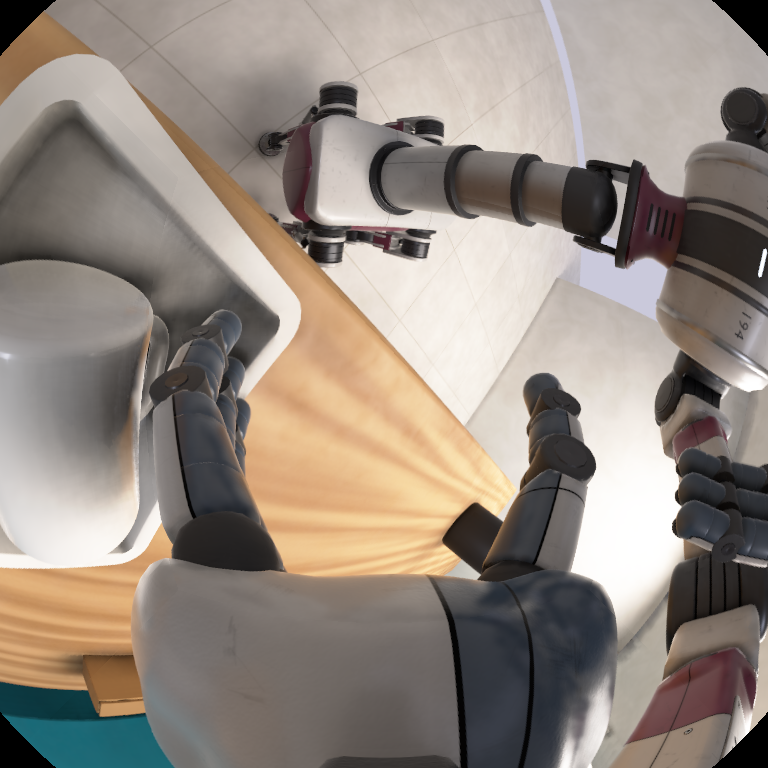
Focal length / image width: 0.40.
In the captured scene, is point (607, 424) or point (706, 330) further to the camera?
point (607, 424)

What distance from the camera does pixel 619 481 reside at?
2257 mm

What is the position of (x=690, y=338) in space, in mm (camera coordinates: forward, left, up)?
(242, -387, 57)

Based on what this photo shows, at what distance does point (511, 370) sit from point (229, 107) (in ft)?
11.118

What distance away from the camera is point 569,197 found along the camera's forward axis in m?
0.343

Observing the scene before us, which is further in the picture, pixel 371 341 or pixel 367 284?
pixel 367 284

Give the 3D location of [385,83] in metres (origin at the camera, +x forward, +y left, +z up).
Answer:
(0.890, -0.007, 1.348)

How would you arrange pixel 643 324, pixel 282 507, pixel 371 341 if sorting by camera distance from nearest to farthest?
pixel 371 341, pixel 282 507, pixel 643 324

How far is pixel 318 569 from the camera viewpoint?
0.408 meters

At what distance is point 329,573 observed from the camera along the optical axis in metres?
0.444

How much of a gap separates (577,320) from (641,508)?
223.2 cm

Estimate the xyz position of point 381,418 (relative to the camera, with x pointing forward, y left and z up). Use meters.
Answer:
(0.325, 0.003, -0.037)

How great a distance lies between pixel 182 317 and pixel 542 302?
3973mm

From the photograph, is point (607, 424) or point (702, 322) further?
point (607, 424)

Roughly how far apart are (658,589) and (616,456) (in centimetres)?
152.3

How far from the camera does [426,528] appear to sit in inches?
27.46

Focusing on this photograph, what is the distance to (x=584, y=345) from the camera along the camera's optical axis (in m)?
2.932

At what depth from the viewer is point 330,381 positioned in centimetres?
24.8

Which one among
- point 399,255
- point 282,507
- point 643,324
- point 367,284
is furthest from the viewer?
point 643,324

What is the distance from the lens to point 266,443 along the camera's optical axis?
0.754 ft

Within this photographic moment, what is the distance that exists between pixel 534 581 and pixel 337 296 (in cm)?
20.9

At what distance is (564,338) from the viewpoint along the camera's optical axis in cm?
308.2

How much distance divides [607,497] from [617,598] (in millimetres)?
1070
